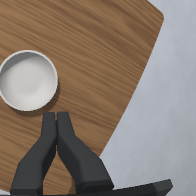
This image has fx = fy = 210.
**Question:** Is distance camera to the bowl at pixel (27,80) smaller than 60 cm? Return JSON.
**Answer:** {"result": true}

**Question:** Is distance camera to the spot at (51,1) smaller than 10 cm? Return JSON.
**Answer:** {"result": false}

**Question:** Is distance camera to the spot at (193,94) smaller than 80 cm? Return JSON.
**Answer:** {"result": true}

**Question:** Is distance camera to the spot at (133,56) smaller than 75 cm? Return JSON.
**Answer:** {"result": true}

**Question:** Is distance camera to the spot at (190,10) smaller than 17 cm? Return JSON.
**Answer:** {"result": false}

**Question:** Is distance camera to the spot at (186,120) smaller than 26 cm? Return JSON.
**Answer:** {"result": false}

